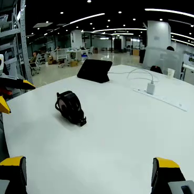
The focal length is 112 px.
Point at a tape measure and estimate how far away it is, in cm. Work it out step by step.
Location: (70, 108)
Edges: (63, 92), (75, 124)
Span in pixels = sqrt((75 - 63)^2 + (124 - 92)^2) = 34 px
Actual span ≈ 10.3 cm
Distance = focal length * actual span / span in pixels = 112 * 10.3 / 34 = 33.9 cm
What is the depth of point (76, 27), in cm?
488.9
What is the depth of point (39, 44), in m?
5.040
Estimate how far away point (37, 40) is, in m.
4.901
